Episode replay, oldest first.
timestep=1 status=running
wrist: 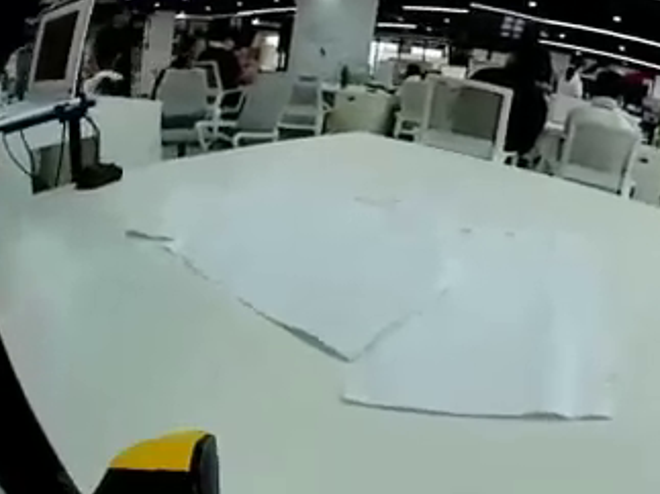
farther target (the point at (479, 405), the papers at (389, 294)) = the papers at (389, 294)
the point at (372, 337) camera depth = 358 mm
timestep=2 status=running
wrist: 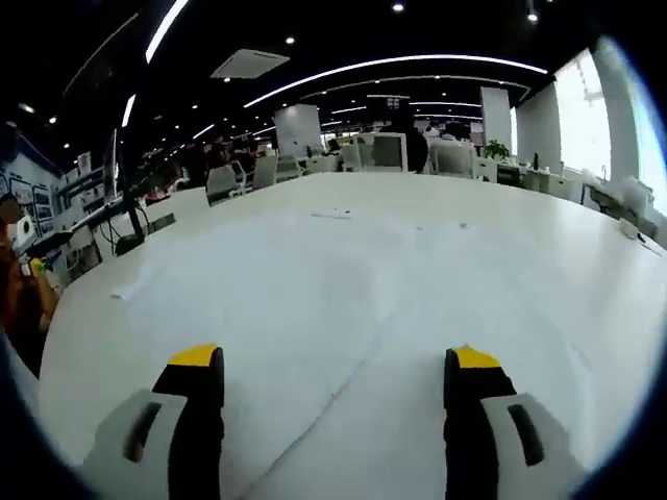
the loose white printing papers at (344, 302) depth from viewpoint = 171 mm
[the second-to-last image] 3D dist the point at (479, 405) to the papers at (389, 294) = 166 mm
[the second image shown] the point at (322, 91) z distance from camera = 4664 mm
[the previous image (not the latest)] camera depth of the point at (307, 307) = 399 mm
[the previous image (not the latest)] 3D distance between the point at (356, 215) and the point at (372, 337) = 302 mm
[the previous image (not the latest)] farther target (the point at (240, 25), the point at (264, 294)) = the point at (240, 25)
